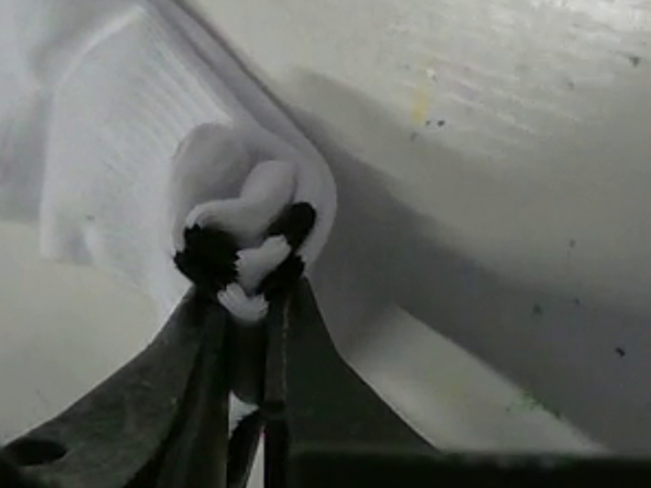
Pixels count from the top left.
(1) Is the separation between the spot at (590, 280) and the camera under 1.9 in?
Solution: No.
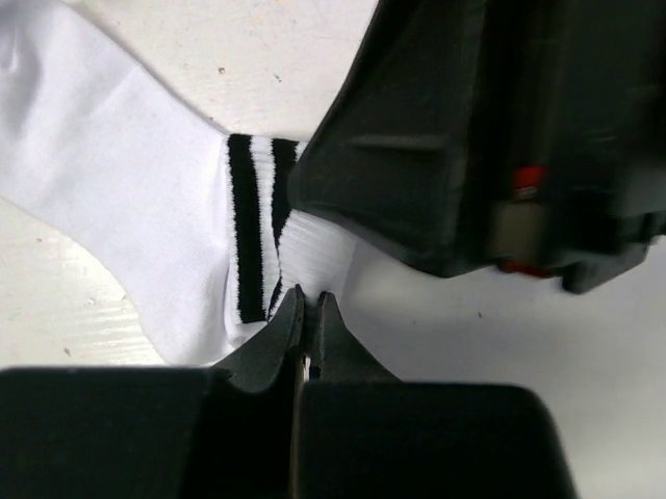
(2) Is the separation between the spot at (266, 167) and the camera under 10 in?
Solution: Yes.
